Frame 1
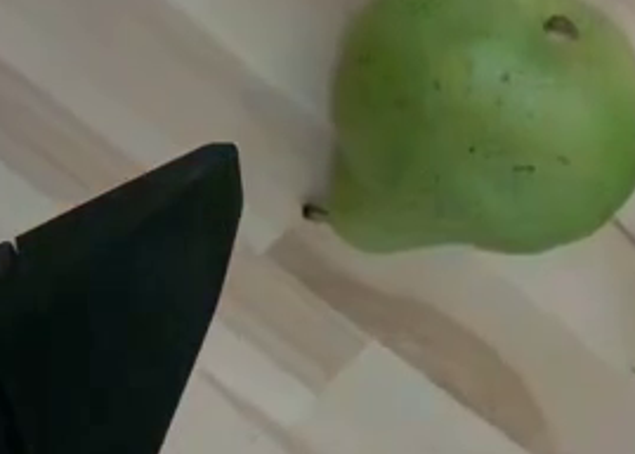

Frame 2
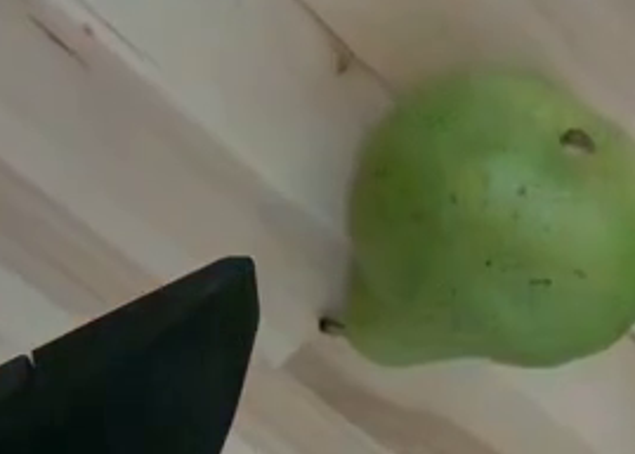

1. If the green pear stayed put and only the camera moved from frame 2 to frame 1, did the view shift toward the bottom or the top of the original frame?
the bottom
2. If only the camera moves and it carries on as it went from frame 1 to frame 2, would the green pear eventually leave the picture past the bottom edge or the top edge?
the bottom edge
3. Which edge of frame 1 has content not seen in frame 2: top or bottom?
bottom
